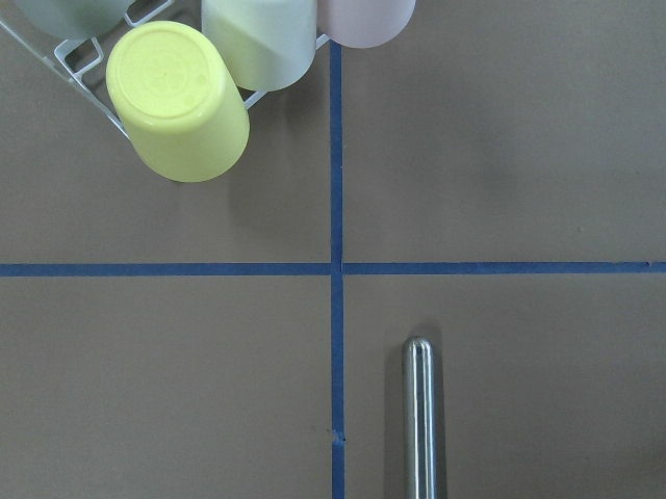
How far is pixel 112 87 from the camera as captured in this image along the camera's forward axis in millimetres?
233

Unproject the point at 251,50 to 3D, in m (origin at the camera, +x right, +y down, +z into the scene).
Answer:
(-0.048, -0.118, 0.282)

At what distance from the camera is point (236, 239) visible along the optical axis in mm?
390

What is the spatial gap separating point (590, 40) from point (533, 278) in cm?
21.3

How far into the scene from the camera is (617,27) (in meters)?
0.419

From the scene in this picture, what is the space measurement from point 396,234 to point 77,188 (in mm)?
259

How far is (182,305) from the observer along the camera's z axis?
38.5 centimetres

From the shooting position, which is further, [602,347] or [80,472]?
[602,347]

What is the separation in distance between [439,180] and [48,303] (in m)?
0.328

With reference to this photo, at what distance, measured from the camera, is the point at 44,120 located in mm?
386

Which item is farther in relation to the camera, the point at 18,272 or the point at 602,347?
the point at 602,347

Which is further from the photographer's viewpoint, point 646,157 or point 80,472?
point 646,157

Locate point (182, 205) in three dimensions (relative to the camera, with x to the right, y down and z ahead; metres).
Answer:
(-0.121, -0.038, 0.389)

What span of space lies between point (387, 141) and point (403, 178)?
0.033 meters

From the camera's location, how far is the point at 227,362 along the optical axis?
0.385 meters

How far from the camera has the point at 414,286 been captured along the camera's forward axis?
0.397 metres

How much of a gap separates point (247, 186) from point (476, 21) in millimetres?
240

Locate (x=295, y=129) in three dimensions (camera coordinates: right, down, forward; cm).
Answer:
(-3.2, -10.1, 39.7)

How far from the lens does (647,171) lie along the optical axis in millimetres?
414

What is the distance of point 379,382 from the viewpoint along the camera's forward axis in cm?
39.1

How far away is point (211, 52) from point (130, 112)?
0.050 meters
